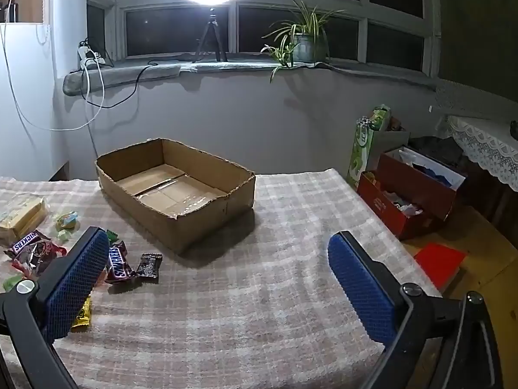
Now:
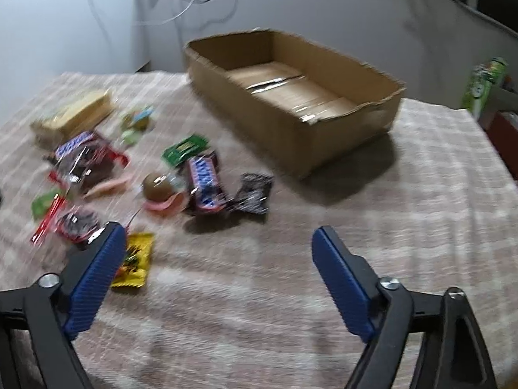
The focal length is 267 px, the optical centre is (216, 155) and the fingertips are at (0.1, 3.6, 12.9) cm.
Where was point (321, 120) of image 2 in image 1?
[181, 216]
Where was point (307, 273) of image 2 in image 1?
[186, 308]
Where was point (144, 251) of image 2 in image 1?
[86, 306]
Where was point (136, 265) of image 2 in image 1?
[82, 314]
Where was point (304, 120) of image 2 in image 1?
[171, 217]
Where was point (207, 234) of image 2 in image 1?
[122, 293]
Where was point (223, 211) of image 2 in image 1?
[130, 278]
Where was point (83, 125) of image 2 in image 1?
[28, 226]
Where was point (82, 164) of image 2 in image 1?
[36, 256]
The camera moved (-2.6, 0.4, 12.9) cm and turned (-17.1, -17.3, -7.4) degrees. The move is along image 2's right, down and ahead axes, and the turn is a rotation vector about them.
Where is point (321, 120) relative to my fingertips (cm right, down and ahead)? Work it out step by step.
In image 1: (181, 216)
Lens distortion: too large to triangulate
Depth ≈ 18.2 cm
Right of the camera ≈ 7.6 cm
Down from the camera ≈ -2.5 cm
From the fingertips = (right, down, depth) - fingertips = (7.6, -2.5, 18.2) - (0.1, 3.6, 12.9) = (7.5, -6.1, 5.3) cm
Between the fingers? no
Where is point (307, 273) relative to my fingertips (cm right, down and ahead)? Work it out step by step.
In image 1: (186, 308)
Lens distortion: too large to triangulate
Depth ≈ 15.8 cm
Right of the camera ≈ 6.0 cm
Down from the camera ≈ 7.9 cm
From the fingertips = (right, down, depth) - fingertips = (6.0, 7.9, 15.8) - (0.1, 3.6, 12.9) = (5.9, 4.3, 2.9) cm
Between the fingers? no
